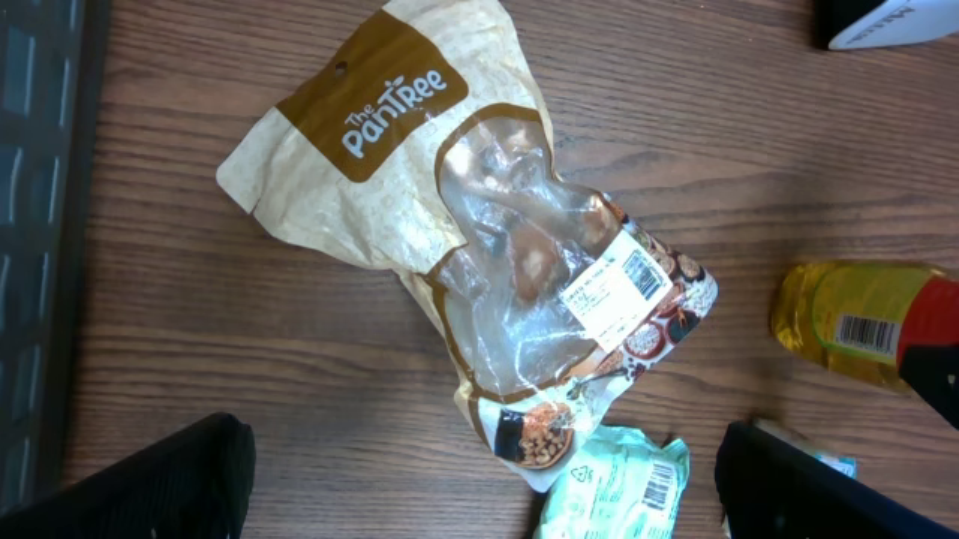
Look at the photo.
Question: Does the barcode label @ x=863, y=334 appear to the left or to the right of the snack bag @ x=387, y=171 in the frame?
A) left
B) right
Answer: B

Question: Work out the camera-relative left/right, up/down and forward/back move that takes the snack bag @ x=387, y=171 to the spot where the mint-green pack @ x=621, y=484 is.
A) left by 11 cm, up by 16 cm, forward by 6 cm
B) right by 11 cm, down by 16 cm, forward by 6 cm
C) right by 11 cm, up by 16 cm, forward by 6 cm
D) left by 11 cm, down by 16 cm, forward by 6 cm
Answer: B

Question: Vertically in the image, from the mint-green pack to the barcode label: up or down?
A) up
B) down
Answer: A

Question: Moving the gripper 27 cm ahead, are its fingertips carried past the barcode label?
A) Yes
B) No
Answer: A

